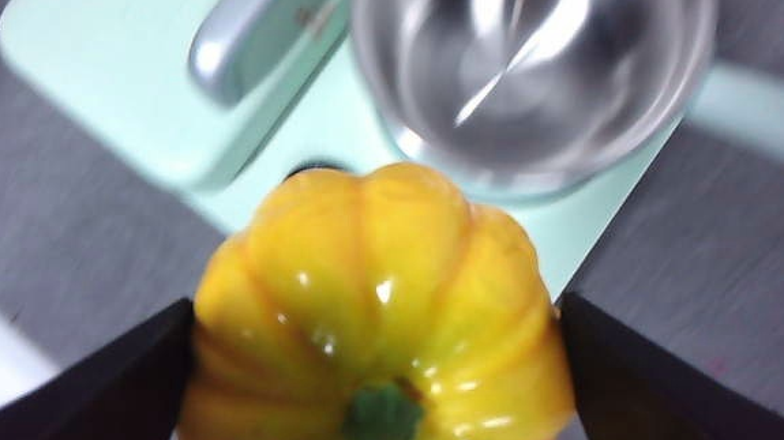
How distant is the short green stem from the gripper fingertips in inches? about 1.1 inches
